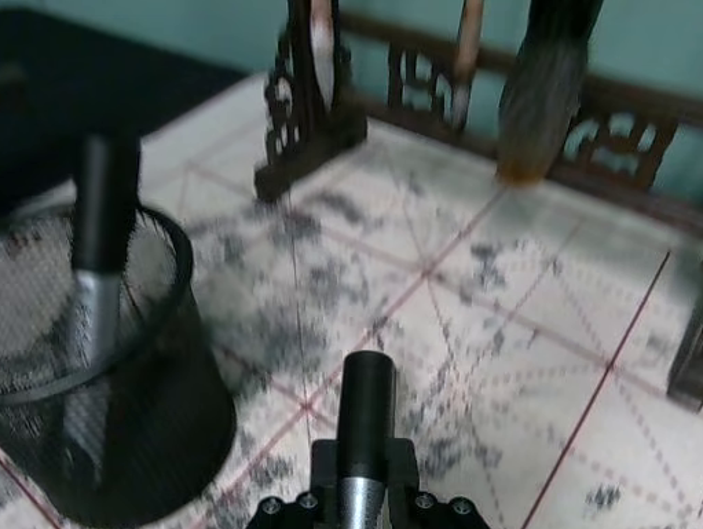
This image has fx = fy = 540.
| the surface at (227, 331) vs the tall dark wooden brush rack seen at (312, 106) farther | the tall dark wooden brush rack seen at (312, 106) |
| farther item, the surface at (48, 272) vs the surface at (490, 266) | the surface at (490, 266) |
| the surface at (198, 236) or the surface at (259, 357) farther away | the surface at (198, 236) |
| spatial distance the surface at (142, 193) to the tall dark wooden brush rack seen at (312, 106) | 131 mm |
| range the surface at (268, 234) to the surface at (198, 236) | 44 mm |
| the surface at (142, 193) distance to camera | 365 mm |
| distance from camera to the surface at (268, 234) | 328 mm |
